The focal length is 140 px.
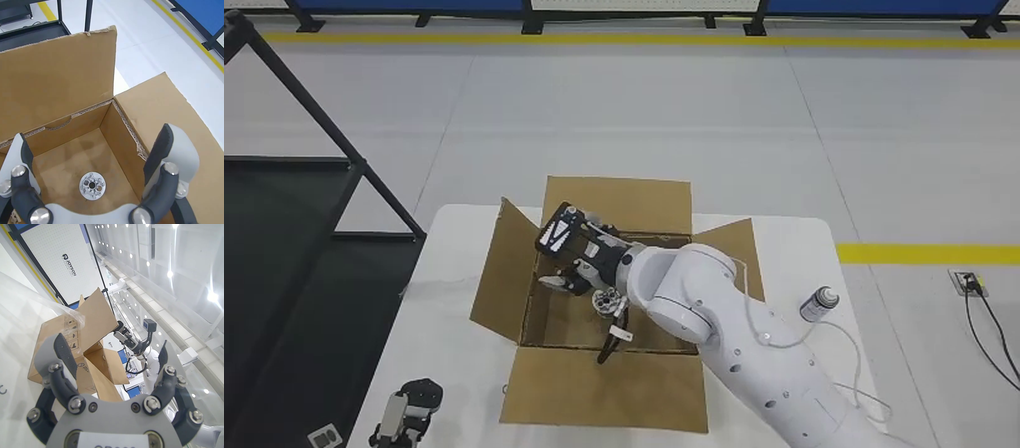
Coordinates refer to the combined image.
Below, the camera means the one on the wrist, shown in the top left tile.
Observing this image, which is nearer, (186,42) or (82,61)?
(82,61)

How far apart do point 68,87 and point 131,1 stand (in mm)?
2367

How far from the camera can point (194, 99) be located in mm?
1486

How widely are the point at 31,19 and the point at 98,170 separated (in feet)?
5.422

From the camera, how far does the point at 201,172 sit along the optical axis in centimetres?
23.6

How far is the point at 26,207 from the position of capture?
2.15 inches

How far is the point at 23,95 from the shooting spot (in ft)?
0.557

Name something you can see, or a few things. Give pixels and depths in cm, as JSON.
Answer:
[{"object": "metal disc", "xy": [91, 186], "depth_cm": 28.3}, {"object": "box", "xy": [115, 145], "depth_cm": 34.1}]

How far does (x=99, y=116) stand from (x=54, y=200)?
0.223 metres

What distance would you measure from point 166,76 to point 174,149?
247 millimetres

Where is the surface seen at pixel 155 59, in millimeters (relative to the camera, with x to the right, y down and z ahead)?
(471, -568, 1584)

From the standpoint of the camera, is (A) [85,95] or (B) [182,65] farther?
(B) [182,65]

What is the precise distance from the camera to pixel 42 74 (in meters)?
0.171

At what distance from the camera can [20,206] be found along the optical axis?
55mm

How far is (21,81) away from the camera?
6.30 inches

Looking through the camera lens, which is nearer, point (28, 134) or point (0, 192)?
point (0, 192)

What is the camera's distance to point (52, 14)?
1.423 m

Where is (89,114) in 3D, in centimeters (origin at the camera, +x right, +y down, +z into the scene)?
(-4.7, 1.0, 27.6)
